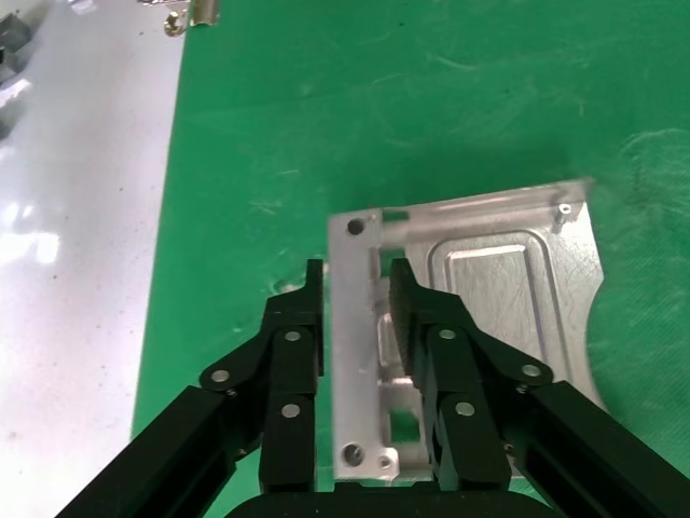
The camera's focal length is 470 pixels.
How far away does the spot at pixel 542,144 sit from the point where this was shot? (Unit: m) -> approx. 0.219 metres
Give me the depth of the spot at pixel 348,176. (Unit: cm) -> approx. 24.1 centimetres
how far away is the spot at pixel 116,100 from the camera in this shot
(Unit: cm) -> approx. 44.1 centimetres
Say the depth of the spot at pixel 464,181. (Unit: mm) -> approx. 223 millimetres
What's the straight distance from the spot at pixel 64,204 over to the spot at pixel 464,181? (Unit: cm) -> approx. 38.1 centimetres
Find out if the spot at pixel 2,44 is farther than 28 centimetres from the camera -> yep
